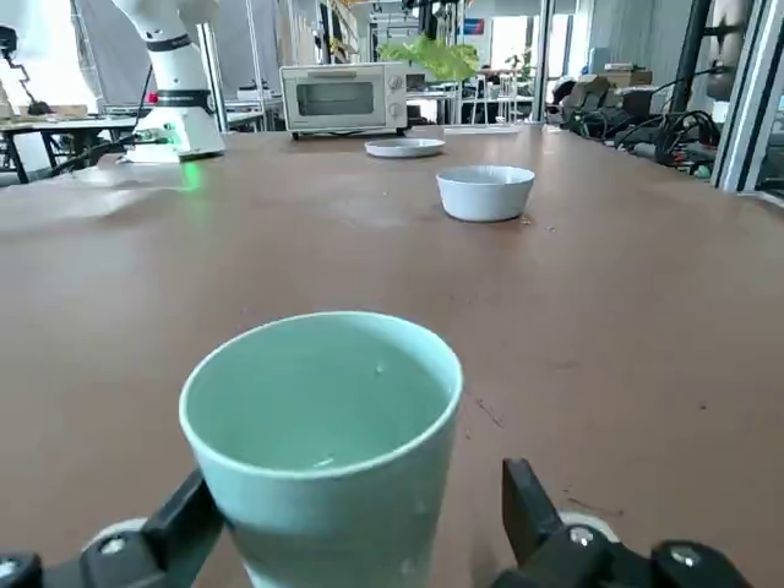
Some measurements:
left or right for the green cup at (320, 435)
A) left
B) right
A
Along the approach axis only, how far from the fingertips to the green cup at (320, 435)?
0.008 metres.
